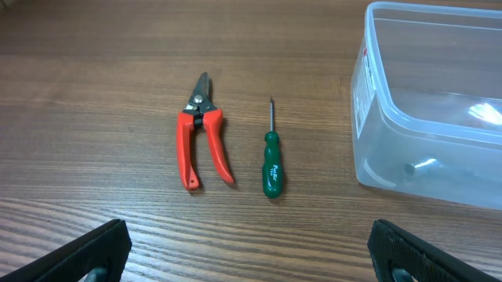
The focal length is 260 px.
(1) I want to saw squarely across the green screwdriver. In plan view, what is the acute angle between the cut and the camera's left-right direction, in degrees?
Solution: Approx. 2°
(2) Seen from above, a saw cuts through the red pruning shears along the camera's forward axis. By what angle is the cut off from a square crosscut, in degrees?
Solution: Approx. 79°
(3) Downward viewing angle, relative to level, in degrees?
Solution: Approx. 50°
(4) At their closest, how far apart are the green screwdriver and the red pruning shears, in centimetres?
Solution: Approx. 2.7 centimeters
